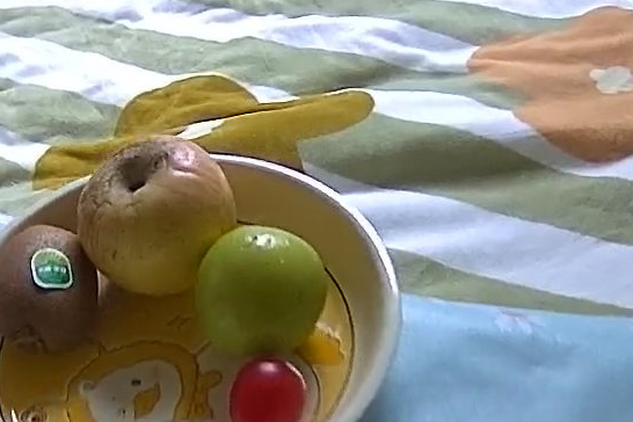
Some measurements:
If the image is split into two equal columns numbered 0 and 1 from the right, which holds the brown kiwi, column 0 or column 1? column 1
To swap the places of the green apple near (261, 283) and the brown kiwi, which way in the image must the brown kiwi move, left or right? right
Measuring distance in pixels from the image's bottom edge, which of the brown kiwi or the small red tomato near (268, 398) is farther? the brown kiwi
